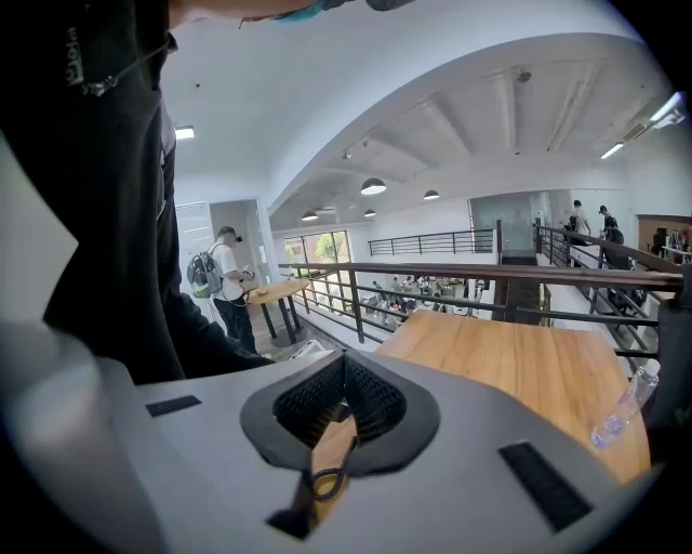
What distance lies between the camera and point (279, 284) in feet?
7.784

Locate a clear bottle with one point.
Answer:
(624,411)

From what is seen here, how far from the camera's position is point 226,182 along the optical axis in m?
2.314

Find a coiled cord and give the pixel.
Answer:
[328, 483]

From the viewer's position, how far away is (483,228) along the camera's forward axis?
4776 millimetres

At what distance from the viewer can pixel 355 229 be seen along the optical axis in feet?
25.319

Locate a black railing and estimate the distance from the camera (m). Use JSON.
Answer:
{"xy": [455, 275], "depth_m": 0.834}

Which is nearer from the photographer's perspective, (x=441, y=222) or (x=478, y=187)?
(x=478, y=187)

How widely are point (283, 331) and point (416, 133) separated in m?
5.376

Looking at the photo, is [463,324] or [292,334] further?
[292,334]

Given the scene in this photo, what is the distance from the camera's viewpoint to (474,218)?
4.957 m

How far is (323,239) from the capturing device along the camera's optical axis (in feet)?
23.933

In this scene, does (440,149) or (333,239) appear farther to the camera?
(333,239)

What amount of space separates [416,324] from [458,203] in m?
6.336

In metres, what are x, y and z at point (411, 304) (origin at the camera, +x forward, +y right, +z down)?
(6.481, 2.634, 1.316)

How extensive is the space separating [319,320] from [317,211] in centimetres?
454.9

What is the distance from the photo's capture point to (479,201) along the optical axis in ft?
15.265

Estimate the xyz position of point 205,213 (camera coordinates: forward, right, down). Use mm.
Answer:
(2185, -2412, -1006)

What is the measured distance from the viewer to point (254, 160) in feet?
8.362

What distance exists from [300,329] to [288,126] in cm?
315.8
